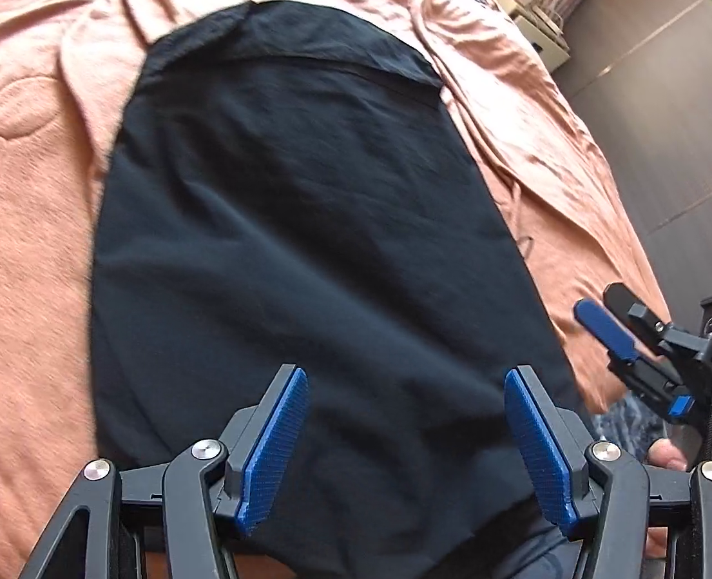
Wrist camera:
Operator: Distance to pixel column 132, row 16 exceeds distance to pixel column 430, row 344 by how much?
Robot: ~37 mm
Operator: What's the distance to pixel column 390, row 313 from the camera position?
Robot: ~184 mm
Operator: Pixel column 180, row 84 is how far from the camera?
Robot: ~180 mm
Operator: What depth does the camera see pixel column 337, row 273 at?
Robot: ~181 mm
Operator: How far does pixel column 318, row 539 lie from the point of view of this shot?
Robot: ~132 mm
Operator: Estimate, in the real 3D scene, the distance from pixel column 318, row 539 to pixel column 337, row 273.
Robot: ~116 mm
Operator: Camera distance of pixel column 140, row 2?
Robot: ~230 mm
